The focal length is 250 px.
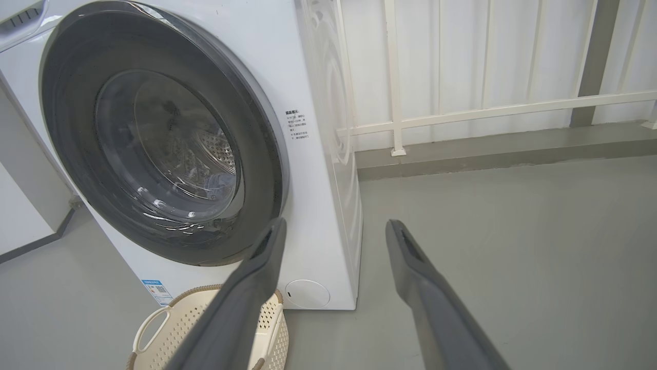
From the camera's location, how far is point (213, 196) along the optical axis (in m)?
0.566

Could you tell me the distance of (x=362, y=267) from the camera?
2.291ft

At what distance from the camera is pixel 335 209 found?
454mm

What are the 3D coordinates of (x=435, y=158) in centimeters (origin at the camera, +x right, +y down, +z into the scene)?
(45.2, -10.6, 104.9)

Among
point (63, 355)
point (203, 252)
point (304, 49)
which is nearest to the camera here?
point (304, 49)

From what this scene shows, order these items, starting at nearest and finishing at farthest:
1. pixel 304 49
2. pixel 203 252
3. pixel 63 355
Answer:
pixel 304 49
pixel 203 252
pixel 63 355

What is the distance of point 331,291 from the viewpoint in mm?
546

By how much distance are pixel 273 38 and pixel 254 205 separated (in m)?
0.255

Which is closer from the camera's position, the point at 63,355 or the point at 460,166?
the point at 63,355

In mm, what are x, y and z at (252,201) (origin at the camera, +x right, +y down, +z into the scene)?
(-127, 29, 424)

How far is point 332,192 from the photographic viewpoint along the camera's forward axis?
17.29 inches

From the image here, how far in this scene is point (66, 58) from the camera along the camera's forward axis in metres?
0.367

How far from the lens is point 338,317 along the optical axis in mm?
575

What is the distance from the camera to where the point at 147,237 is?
1.706 ft

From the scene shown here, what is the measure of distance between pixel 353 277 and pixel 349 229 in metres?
0.111

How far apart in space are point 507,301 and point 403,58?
0.890m

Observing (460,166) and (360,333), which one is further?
(460,166)

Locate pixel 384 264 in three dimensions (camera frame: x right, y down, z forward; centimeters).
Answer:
(15.7, 22.5, 69.4)

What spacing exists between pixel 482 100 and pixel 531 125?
26.8 centimetres

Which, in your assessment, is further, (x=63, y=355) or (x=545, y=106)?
(x=545, y=106)

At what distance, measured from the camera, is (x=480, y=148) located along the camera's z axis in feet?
3.472

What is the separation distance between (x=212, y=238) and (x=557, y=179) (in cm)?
116.4

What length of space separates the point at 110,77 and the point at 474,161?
1.162 m
